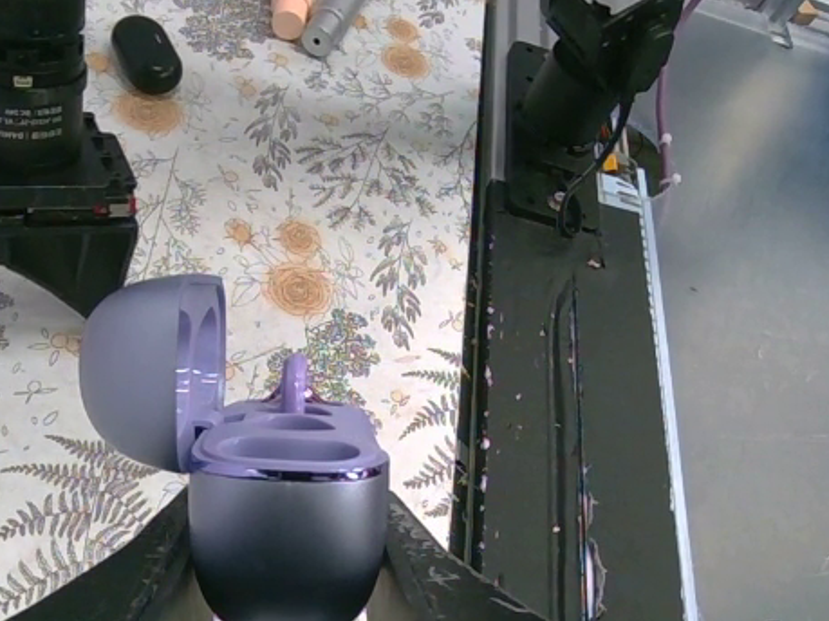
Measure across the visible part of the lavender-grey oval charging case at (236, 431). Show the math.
Physical size ≈ 5.3 cm
Opposite edges: (142, 284), (356, 616)
Apparent size = sqrt((356 - 142)^2 + (616 - 284)^2) = 395 px
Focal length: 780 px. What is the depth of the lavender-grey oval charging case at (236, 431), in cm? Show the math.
Depth = focal length * physical size / apparent size = 780 * 5.3 / 395 = 10.5 cm
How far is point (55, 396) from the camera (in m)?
0.409
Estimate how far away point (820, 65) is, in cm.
76.2
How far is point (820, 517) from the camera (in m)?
0.480
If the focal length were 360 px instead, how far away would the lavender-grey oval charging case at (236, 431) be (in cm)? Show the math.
Depth = focal length * physical size / apparent size = 360 * 5.3 / 395 = 4.8 cm
